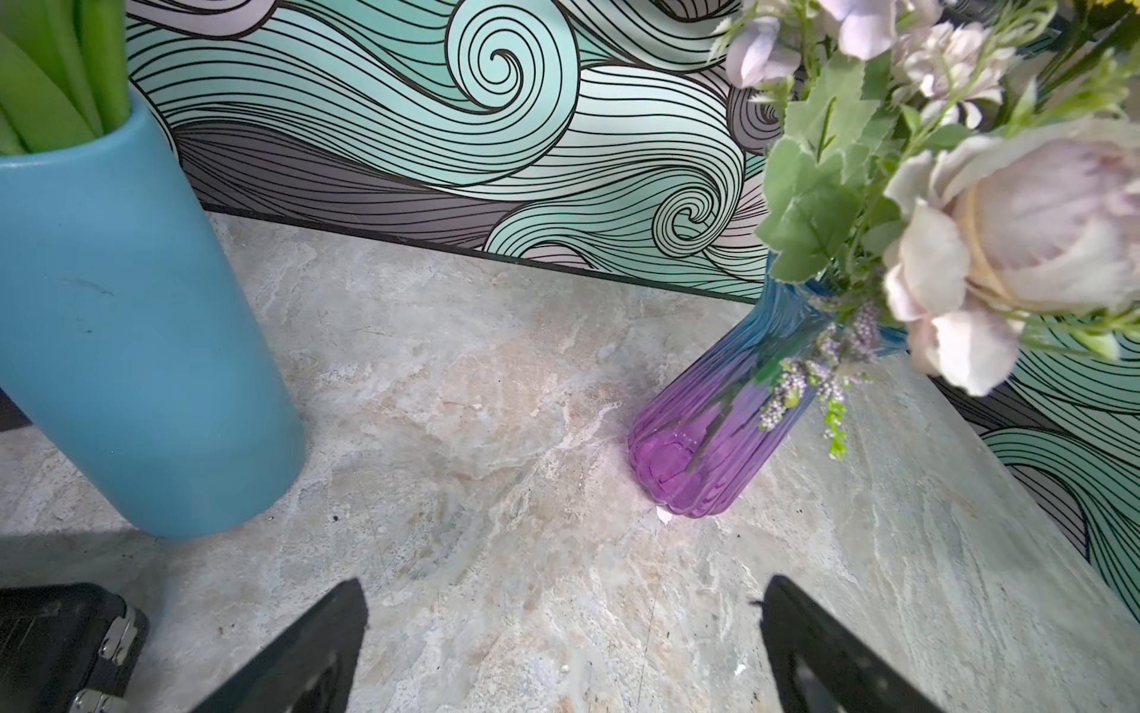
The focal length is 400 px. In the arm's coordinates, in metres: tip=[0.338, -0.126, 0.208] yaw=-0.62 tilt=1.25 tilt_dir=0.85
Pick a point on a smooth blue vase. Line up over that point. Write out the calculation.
Smooth blue vase: at (123, 309)
Where the gripper would land: (469, 700)
Gap right in the image: about -0.155 m
Gap up in the image: about 0.082 m
Image right, in the arm's axes = (cos(yaw), sin(yaw)) = (cos(-0.62), sin(-0.62)) = (0.814, -0.581)
Image up, in the arm's axes = (-sin(yaw), cos(yaw)) = (0.581, 0.814)
Move = gap right * image right + gap up * image up = -0.155 * (0.814, -0.581) + 0.082 * (0.581, 0.814) = (-0.079, 0.157) m
Target = tip + move = (0.338, -0.126) + (-0.079, 0.157) = (0.259, 0.031) m
Length of the move = sqrt((-0.079)^2 + 0.157^2) = 0.176 m
Lined up before moving (within 0.02 m)? 0.176 >= 0.02, so no
